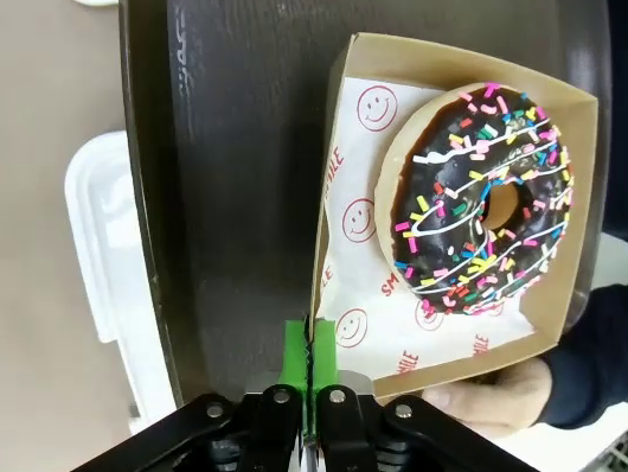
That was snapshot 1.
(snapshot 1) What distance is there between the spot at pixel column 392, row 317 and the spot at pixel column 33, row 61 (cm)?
33.2 cm
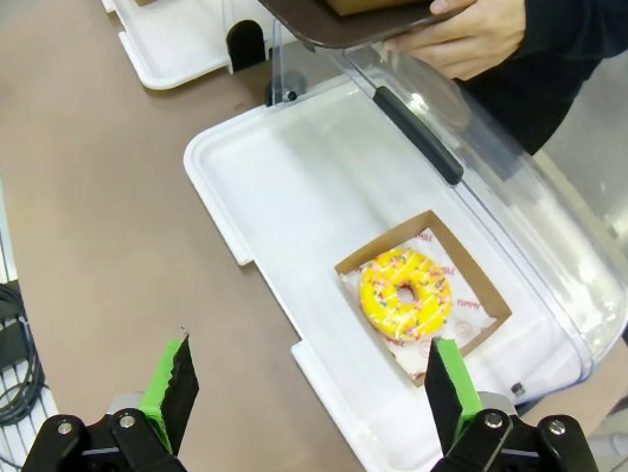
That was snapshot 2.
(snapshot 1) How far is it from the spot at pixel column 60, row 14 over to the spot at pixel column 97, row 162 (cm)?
13.2 cm
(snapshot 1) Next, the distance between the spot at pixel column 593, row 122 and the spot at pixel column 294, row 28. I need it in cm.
14.3 cm
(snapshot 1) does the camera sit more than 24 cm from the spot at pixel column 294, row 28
no
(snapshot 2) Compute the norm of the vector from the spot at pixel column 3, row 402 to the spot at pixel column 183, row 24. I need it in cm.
67.1 cm
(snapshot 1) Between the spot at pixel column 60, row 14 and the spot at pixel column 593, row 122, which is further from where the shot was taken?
the spot at pixel column 60, row 14
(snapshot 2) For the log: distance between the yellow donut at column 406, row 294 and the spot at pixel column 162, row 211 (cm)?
29.0 cm
